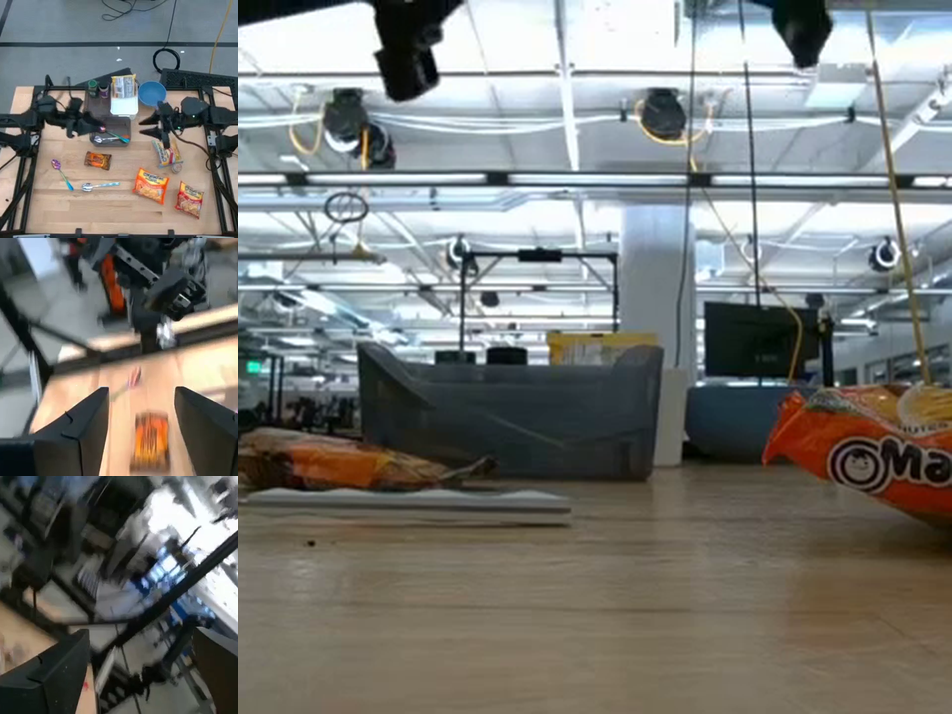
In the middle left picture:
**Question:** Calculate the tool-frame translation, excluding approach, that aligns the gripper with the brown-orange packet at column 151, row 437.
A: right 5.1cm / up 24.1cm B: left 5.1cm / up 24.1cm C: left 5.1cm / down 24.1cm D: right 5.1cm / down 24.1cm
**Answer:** D: right 5.1cm / down 24.1cm

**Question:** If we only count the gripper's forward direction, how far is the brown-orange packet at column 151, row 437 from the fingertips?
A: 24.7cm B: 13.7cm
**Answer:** A: 24.7cm

